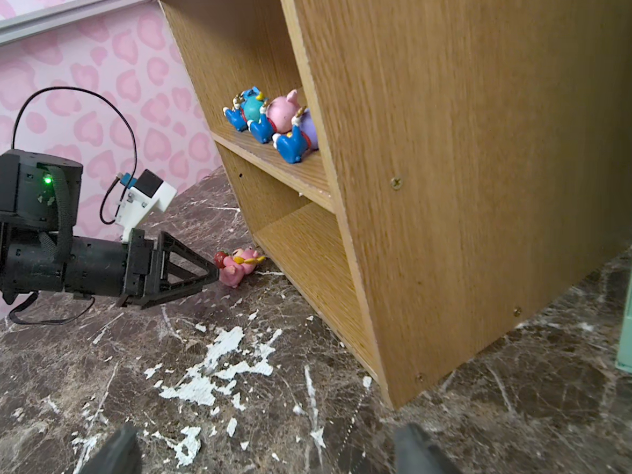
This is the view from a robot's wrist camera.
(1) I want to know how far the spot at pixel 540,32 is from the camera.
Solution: Estimated at 221 mm.
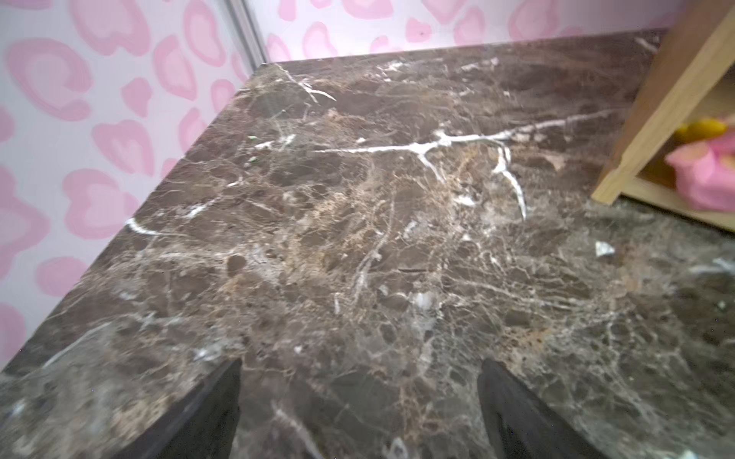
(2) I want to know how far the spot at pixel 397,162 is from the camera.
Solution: Estimated at 228 mm.
